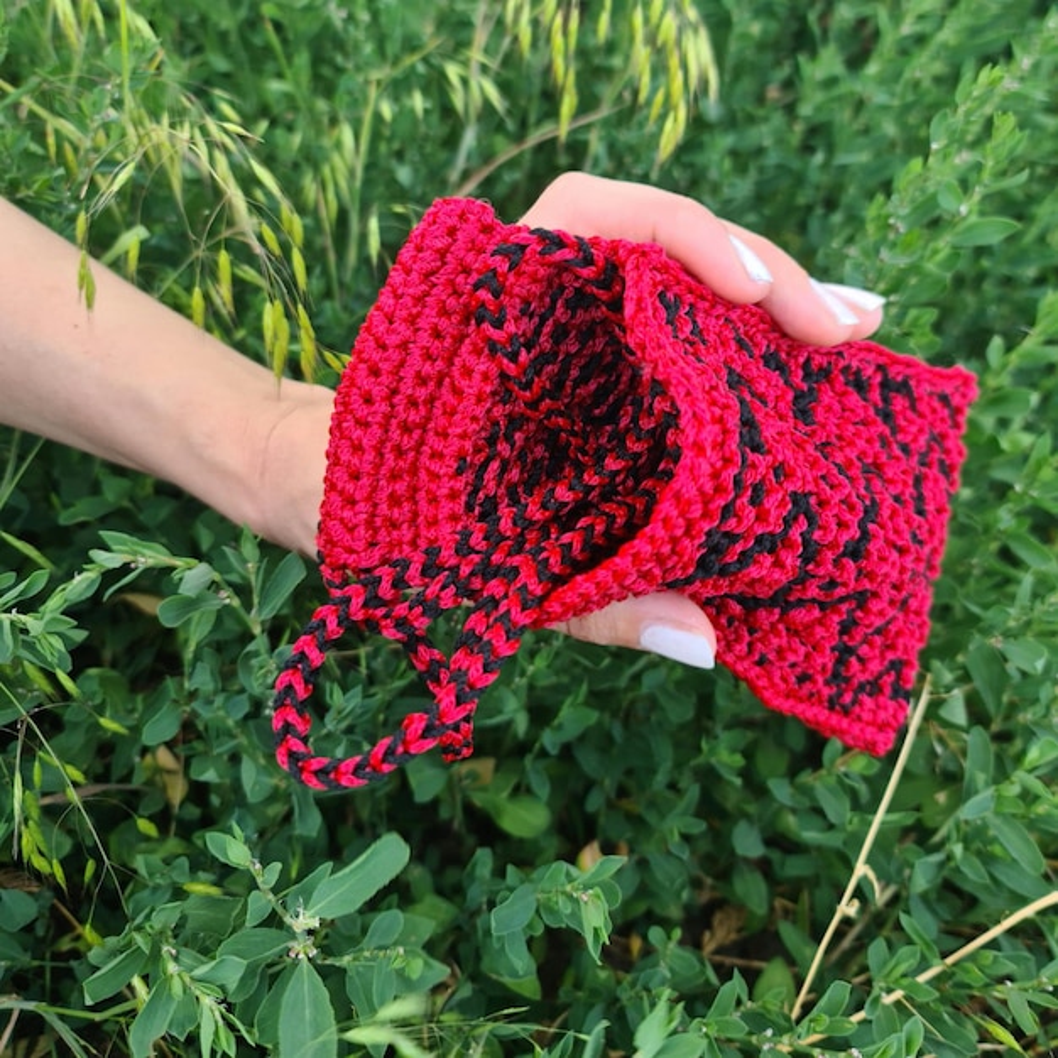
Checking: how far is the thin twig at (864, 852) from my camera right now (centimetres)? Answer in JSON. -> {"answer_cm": 36.6}
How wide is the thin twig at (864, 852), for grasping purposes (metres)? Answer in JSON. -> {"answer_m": 0.002}
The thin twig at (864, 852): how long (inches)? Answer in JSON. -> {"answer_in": 3.6}
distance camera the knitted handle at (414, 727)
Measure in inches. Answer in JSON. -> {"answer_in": 11.7}
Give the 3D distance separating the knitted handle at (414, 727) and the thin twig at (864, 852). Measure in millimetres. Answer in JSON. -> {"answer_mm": 137}
